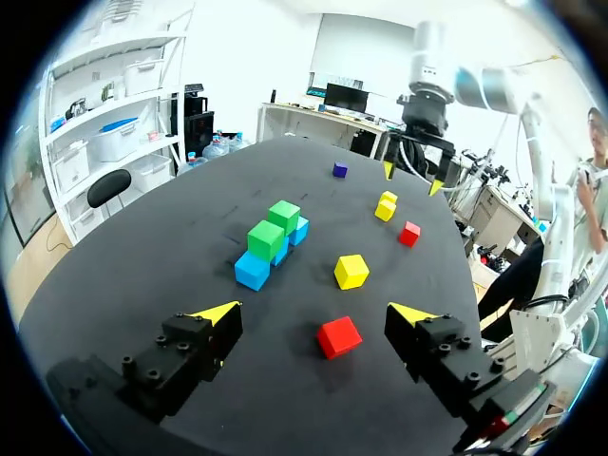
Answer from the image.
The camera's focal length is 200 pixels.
**Would a block dropped immediately to the image-left of the yellow cube seen at (351, 271) crowd the space between the yellow cube seen at (351, 271) and the blue cube seen at (252, 271)? Format: JSON**
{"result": "yes"}

**Printed on a clear overhead transparency and flipped over, which side of the blue cube seen at (252, 271) would the yellow cube seen at (351, 271) show up on, left or right? Format: JSON**
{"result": "left"}

